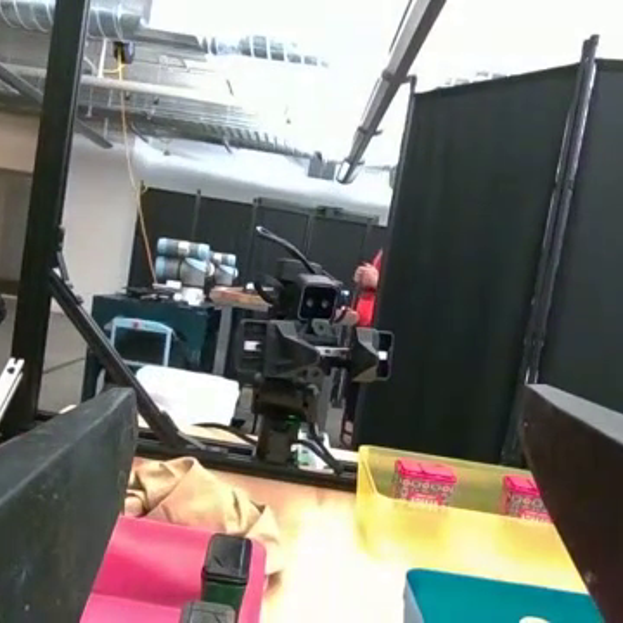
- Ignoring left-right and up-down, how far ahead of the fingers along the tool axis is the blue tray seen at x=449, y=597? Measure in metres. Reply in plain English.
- Ignoring sideways offset, the blue tray seen at x=449, y=597 is ahead of the fingertips along the tool axis by 0.231 m.
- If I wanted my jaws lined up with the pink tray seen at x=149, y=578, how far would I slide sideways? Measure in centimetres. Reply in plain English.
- The side-to-side move that centers the gripper on the pink tray seen at x=149, y=578 is 10.8 cm to the left.
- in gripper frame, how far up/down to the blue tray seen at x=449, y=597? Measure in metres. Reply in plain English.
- The up/down move of the end effector in its own frame that lines it up with the blue tray seen at x=449, y=597 is 0.302 m down.
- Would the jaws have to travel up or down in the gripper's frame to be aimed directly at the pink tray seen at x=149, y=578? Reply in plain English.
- For pointing at the pink tray seen at x=149, y=578, the required vertical shift in the end effector's frame is down.
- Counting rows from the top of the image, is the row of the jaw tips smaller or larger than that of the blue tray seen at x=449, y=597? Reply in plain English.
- The row number is smaller for the jaw tips.
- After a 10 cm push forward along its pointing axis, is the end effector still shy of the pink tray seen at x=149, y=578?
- yep
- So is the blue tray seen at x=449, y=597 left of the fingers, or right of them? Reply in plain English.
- To bring the tool in line with the blue tray seen at x=449, y=597, nudge it right.
